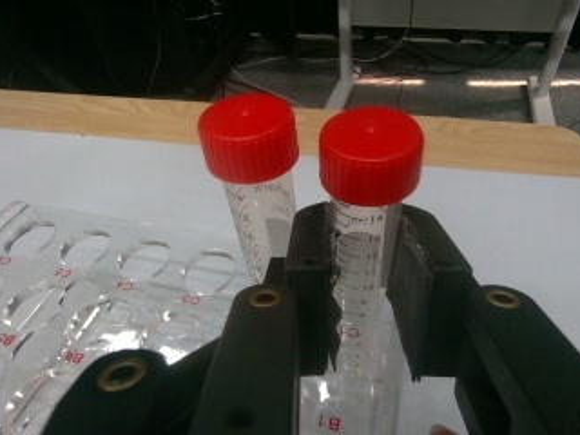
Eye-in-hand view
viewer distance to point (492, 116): 137.4 centimetres
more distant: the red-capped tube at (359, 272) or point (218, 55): Point (218, 55)
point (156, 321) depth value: 12.0 centimetres
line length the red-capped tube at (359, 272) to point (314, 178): 18.8 centimetres
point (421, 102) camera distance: 149.7 centimetres
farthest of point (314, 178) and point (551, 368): Point (314, 178)
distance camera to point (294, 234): 8.5 centimetres
